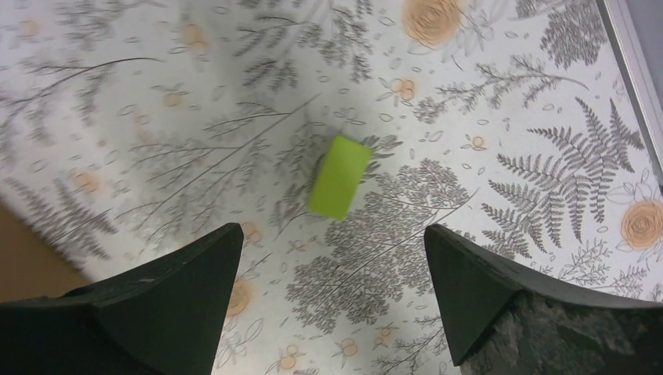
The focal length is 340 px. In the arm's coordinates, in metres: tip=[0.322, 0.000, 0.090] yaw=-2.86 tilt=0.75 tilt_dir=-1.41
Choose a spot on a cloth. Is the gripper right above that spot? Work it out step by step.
Cloth: at (508, 156)
Where the gripper would land: (323, 207)
Offset right in the picture ≈ 0.140 m
Offset up in the picture ≈ 0.029 m
Picture right, in the arm's axes = (cos(yaw), sin(yaw)) = (cos(-2.86), sin(-2.86)) = (-0.961, -0.278)
Picture up, in the arm's axes = (-sin(yaw), cos(yaw)) = (0.278, -0.961)
Move = offset right × picture right + offset up × picture up = 0.140 × (-0.961, -0.278) + 0.029 × (0.278, -0.961) = (-0.126, -0.067) m
New position = tip + move = (0.322, 0.000) + (-0.126, -0.067) = (0.196, -0.067) m
Distance to move = √((-0.126)² + (-0.067)²) = 0.143 m
Lined up (within 0.02 m)? 0.143 ≥ 0.02, so no
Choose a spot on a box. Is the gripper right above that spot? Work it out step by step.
Box: at (23, 262)
Where the gripper would land: (323, 207)
Offset right in the picture ≈ -0.178 m
Offset up in the picture ≈ -0.028 m
Picture right, in the arm's axes = (cos(yaw), sin(yaw)) = (cos(-2.86), sin(-2.86)) = (-0.961, -0.278)
Picture up, in the arm's axes = (-sin(yaw), cos(yaw)) = (0.278, -0.961)
Move = offset right × picture right + offset up × picture up = -0.178 × (-0.961, -0.278) + (-0.028) × (0.278, -0.961) = (0.163, 0.076) m
New position = tip + move = (0.322, 0.000) + (0.163, 0.076) = (0.485, 0.076) m
Distance to move = √(0.163² + 0.076²) = 0.180 m
Lined up (within 0.02 m)? 0.180 ≥ 0.02, so no
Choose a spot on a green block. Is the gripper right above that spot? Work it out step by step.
Green block: at (338, 176)
Where the gripper would land: (323, 207)
Offset right in the picture ≈ 0.010 m
Offset up in the picture ≈ 0.019 m
Picture right, in the arm's axes = (cos(yaw), sin(yaw)) = (cos(-2.86), sin(-2.86)) = (-0.961, -0.278)
Picture up, in the arm's axes = (-sin(yaw), cos(yaw)) = (0.278, -0.961)
Move = offset right × picture right + offset up × picture up = 0.010 × (-0.961, -0.278) + 0.019 × (0.278, -0.961) = (-0.004, -0.021) m
New position = tip + move = (0.322, 0.000) + (-0.004, -0.021) = (0.318, -0.021) m
Distance to move = √((-0.004)² + (-0.021)²) = 0.021 m
Lined up (within 0.02 m)? 0.021 ≥ 0.02, so no
